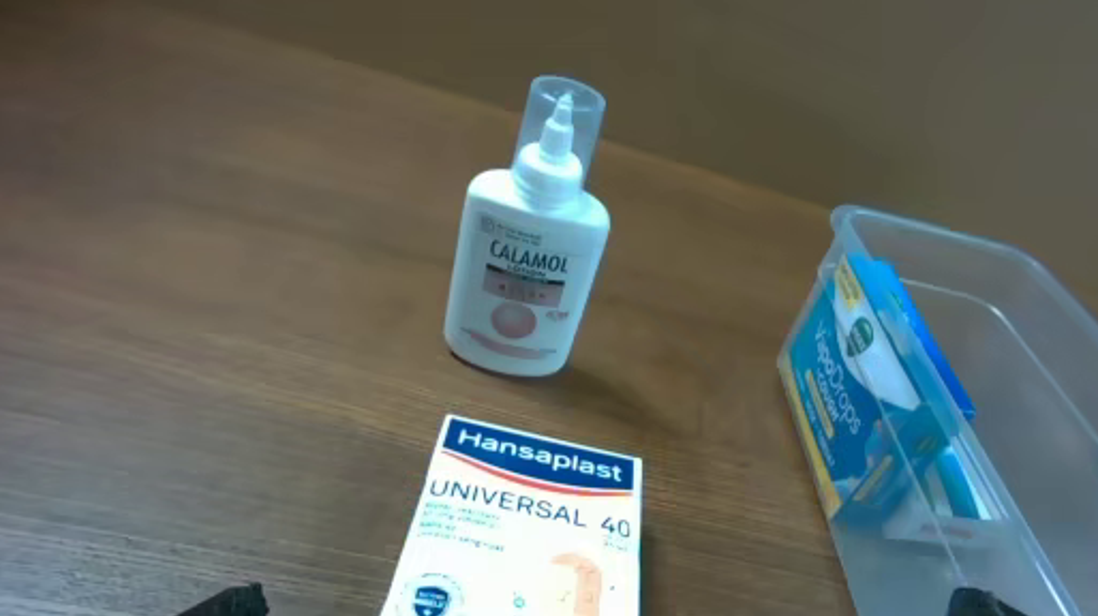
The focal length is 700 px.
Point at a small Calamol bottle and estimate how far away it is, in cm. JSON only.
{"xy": [534, 223], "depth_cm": 28.7}
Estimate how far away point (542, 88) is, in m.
0.271
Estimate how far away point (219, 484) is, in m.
0.262
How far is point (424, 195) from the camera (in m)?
0.449
